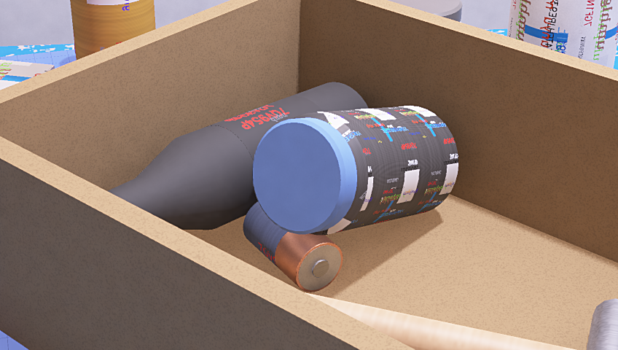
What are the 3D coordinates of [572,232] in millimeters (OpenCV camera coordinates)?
(165, 36, 687)

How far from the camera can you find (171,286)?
483 millimetres

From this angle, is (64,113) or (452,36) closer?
(64,113)

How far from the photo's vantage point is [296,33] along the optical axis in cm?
77.3

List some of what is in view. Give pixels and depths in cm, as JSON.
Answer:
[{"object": "battery", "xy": [294, 251], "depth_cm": 63.1}]

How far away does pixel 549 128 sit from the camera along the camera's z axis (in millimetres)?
669

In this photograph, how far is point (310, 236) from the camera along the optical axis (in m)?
0.635

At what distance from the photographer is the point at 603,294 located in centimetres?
64.4

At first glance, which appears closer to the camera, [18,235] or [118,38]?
[18,235]

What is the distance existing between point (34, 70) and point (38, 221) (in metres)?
0.334

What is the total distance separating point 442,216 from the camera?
71.8 cm

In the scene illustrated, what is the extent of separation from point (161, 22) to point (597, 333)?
31.33 inches

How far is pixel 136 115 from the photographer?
0.676 meters

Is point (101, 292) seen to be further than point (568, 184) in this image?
No

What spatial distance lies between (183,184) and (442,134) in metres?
0.167

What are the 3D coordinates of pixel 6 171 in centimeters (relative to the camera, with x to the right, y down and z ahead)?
(-14.9, -0.2, 54.1)

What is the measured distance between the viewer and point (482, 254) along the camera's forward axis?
679 millimetres

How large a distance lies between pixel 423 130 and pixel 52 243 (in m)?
0.243
